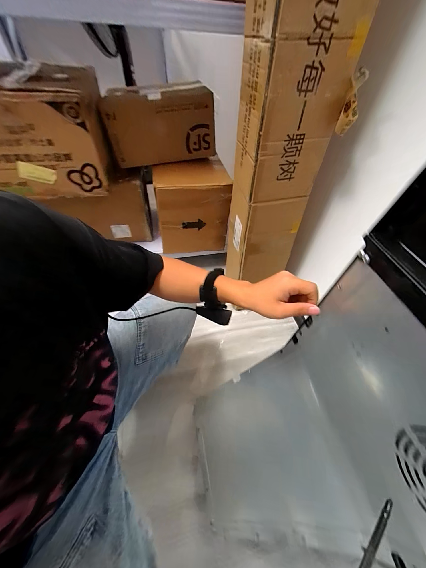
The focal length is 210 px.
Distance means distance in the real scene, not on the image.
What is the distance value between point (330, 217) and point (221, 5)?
0.714 m

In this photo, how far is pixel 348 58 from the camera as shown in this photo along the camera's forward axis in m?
0.428

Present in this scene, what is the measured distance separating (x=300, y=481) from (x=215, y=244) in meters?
0.918

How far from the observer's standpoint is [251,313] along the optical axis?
103.4cm

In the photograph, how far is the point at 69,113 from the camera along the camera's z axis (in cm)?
60.4

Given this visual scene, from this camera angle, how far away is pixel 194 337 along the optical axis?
927 millimetres

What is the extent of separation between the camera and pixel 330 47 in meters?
0.415

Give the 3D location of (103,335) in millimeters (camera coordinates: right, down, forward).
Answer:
(-165, 76, 320)

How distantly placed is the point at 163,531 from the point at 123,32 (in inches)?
88.19

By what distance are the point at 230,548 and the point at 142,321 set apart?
66.4 centimetres

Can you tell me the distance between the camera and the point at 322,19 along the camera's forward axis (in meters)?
0.380

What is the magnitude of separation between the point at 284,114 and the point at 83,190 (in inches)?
27.41

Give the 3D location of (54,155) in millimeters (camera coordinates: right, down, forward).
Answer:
(-498, -403, 671)

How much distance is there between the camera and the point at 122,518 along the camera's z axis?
1.235 feet

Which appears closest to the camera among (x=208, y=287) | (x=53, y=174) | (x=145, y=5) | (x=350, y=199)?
(x=208, y=287)

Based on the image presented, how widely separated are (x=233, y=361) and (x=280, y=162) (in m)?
0.715

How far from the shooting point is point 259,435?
29.70 inches

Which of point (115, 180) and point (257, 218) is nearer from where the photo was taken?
point (257, 218)

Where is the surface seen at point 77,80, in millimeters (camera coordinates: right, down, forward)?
(-449, -673, 709)

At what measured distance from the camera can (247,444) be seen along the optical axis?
749 millimetres

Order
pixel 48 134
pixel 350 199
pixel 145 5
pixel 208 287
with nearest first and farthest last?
pixel 208 287 → pixel 145 5 → pixel 48 134 → pixel 350 199

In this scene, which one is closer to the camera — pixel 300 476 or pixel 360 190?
pixel 300 476

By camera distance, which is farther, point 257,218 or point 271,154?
point 257,218
